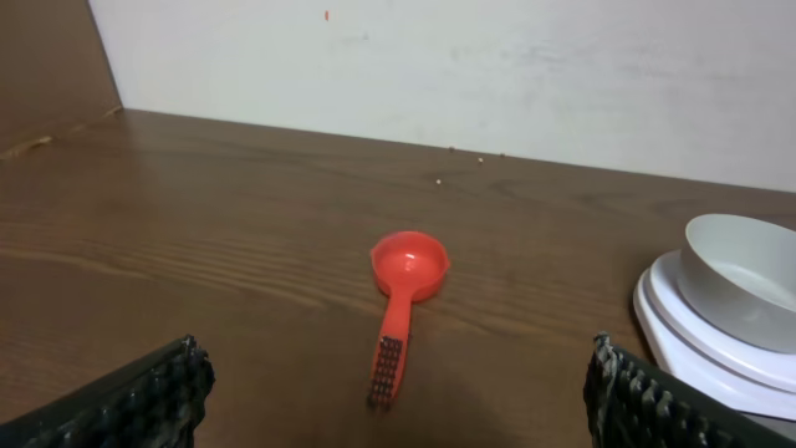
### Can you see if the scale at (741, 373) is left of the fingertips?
no

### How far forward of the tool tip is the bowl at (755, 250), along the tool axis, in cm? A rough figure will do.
roughly 22 cm

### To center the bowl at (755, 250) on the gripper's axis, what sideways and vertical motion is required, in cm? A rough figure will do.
29 cm right and 9 cm down

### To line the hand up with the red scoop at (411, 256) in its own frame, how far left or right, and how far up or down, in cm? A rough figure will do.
1 cm right and 11 cm down

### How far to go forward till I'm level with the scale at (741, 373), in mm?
roughly 128 mm

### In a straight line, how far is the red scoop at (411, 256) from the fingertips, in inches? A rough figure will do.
roughly 11 in

